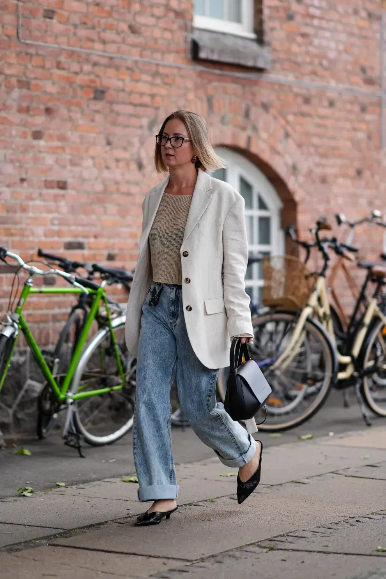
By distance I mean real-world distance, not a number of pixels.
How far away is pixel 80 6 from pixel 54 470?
4357mm

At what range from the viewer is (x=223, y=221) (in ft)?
23.0

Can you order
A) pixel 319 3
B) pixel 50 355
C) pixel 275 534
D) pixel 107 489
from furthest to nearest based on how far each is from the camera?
pixel 319 3
pixel 50 355
pixel 107 489
pixel 275 534

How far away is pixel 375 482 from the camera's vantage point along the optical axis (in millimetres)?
8327

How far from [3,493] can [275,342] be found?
4.00 m

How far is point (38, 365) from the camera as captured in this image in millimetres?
9828

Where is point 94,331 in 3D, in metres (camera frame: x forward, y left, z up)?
(11.59, 0.80, -0.34)

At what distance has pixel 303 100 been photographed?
1428cm

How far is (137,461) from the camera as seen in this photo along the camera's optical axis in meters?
6.86

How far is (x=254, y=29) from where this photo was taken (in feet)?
46.0

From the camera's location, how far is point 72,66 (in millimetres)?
11599

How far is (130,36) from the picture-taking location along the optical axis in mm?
12216

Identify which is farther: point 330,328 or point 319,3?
point 319,3

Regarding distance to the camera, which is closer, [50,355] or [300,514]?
[300,514]

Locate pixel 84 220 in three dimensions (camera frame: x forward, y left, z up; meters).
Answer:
(11.70, 0.89, 0.57)

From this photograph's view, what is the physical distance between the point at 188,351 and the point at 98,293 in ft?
10.4

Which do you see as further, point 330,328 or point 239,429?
point 330,328

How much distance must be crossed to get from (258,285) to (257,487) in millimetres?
5946

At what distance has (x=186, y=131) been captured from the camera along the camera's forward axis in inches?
279

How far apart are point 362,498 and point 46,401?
123 inches

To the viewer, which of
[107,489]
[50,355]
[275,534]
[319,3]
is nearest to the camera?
[275,534]

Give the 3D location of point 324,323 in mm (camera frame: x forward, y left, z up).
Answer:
(11700, -1082, -278)

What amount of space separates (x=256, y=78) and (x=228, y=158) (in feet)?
2.68
